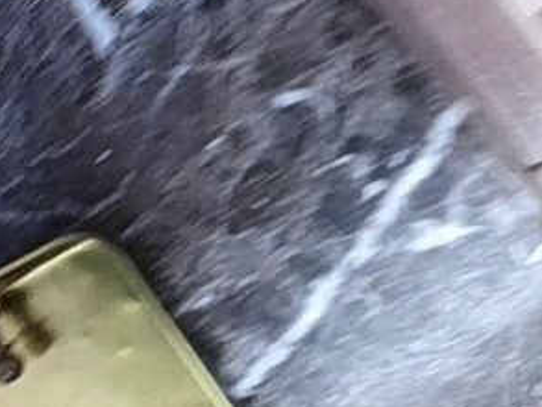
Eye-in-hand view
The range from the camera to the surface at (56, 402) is 18.9 centimetres.
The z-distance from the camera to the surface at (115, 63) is 16.8 centimetres.
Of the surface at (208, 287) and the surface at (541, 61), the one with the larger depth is the surface at (208, 287).
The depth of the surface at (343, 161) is 17.1 centimetres.
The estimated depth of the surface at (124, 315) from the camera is 18.1 centimetres.
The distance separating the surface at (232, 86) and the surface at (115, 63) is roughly 3.3 centimetres.
